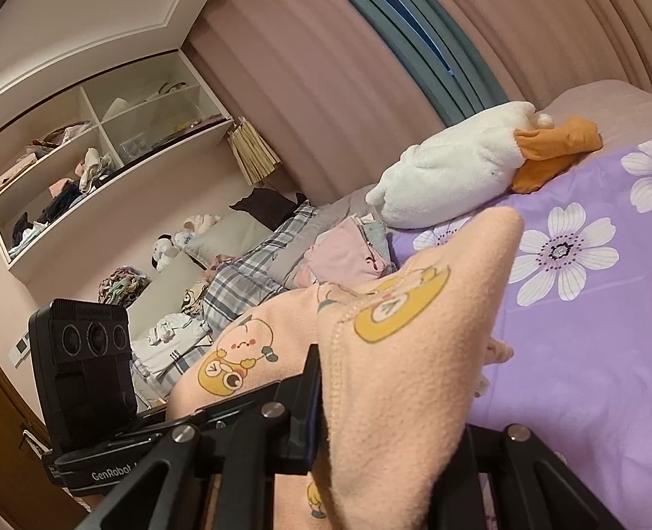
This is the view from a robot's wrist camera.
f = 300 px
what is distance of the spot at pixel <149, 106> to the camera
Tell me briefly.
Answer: The depth of the spot at pixel <149, 106> is 57.2 in.
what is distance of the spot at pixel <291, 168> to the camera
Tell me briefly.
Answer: The depth of the spot at pixel <291, 168> is 75.4 in.
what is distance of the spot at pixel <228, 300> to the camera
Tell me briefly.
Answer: The depth of the spot at pixel <228, 300> is 45.3 in.
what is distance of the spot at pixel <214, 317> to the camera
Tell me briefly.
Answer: The depth of the spot at pixel <214, 317> is 43.0 in.
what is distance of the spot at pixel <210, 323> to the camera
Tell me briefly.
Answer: The depth of the spot at pixel <210, 323> is 42.3 in.
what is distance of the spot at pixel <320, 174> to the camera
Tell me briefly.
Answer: The depth of the spot at pixel <320, 174> is 72.4 in.
